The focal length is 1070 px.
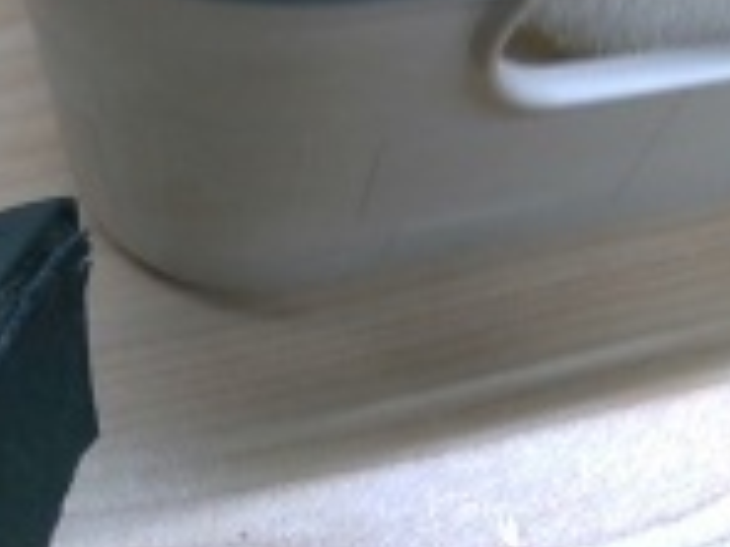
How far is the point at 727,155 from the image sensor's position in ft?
0.54

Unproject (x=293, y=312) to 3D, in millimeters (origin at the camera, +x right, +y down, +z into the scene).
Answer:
(-11, 6, 168)

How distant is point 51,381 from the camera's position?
90 mm

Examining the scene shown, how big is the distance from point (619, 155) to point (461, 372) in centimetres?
4.1

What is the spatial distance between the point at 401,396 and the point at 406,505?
0.02 meters

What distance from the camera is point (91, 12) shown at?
112mm

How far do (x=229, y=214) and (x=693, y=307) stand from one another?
0.268 ft

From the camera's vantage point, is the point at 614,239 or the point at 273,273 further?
the point at 614,239

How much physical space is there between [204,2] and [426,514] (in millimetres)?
83

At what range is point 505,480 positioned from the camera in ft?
0.52

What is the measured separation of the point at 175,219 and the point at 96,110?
0.070 feet

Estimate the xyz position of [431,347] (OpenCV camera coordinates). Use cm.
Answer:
(1.0, 1.1, 16.9)

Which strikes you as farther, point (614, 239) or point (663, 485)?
point (614, 239)

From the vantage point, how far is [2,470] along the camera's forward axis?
0.08m

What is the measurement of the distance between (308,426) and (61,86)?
0.06 m

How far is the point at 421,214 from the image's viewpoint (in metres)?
0.16

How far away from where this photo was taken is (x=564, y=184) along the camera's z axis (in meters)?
0.16

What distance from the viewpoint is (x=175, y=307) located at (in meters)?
0.17

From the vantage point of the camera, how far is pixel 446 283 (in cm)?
17.5

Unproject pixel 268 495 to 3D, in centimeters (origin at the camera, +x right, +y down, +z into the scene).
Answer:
(-1.4, 3.1, 15.3)
